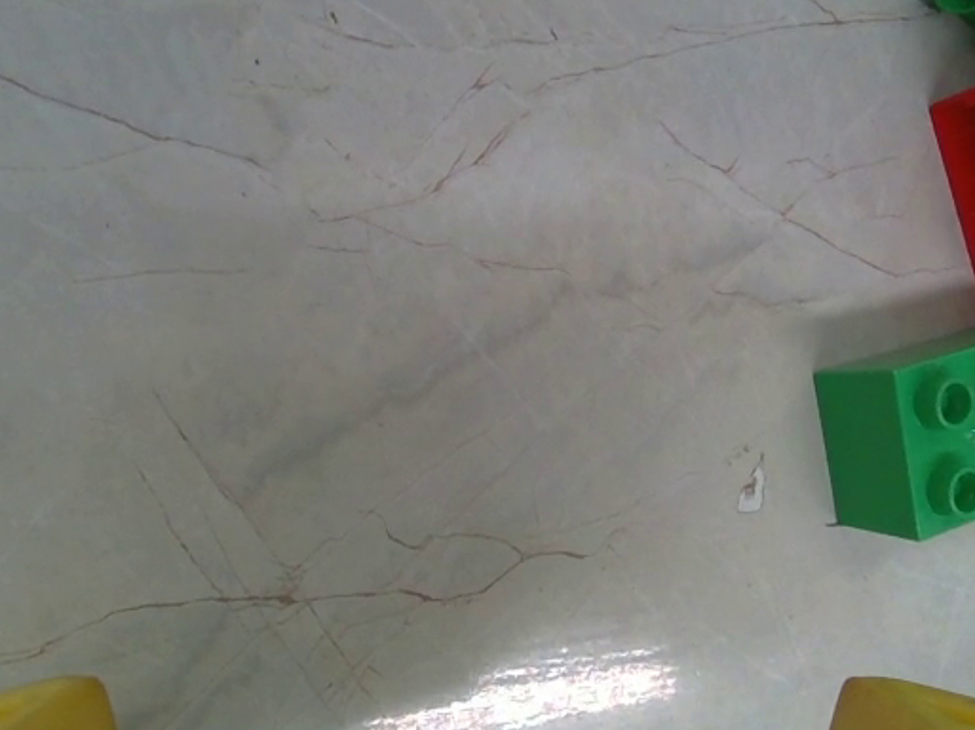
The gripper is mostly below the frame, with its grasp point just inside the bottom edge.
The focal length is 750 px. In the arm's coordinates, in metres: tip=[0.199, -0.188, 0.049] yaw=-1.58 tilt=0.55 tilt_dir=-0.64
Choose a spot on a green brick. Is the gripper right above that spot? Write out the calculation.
Green brick: at (947, 430)
Spot straight below the gripper: (403, 646)
Error right in the image ≈ 0.091 m
Error up in the image ≈ 0.035 m
Image right, in the arm's axes = (cos(yaw), sin(yaw)) = (cos(-1.58), sin(-1.58)) = (-0.009, -1.000)
Image up, in the arm's axes = (-sin(yaw), cos(yaw)) = (1.000, -0.009)
Move = error right · image right + error up · image up = 0.091 · (-0.009, -1.000) + 0.035 · (1.000, -0.009) = (0.034, -0.091) m
Target = tip + move = (0.199, -0.188) + (0.034, -0.091) = (0.233, -0.279) m
Length of the move = √(0.034² + (-0.091)²) = 0.097 m
Lined up (within 0.02 m)? 0.097 ≥ 0.02, so no
